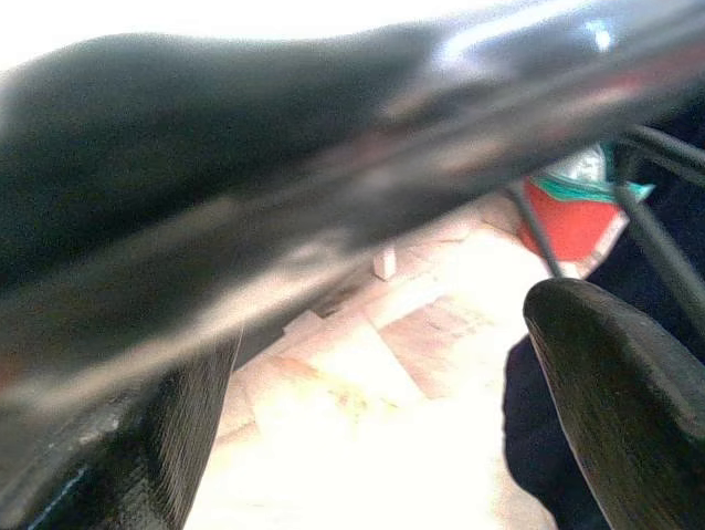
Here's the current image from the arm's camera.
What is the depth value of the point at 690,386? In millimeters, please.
It's roughly 58 millimeters from the lens.
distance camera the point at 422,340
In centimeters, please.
It's about 99.0 centimeters away.
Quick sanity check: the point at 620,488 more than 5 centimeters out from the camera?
yes
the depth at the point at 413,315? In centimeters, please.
Depth: 104.1 centimeters.
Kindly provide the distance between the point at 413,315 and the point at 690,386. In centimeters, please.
The distance is about 99.4 centimeters.
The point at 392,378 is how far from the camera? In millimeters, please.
The depth is 930 millimeters.
